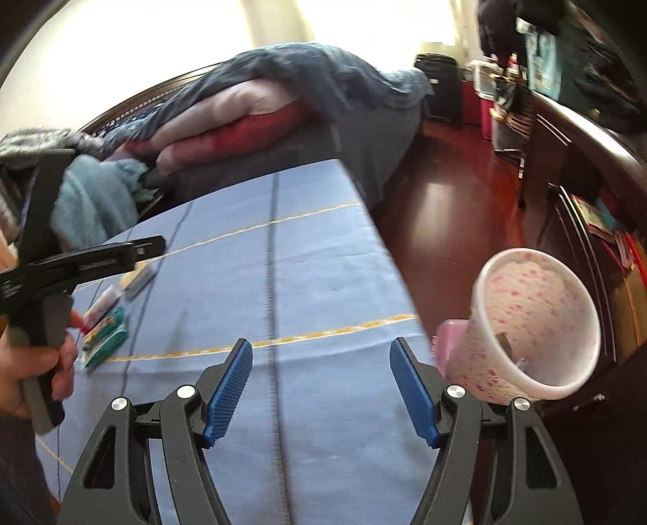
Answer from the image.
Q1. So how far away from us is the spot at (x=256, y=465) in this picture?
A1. 4.7 inches

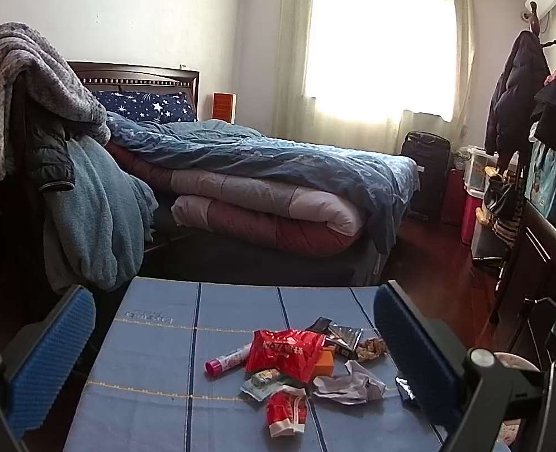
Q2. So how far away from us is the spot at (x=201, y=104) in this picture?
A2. 128.7 inches

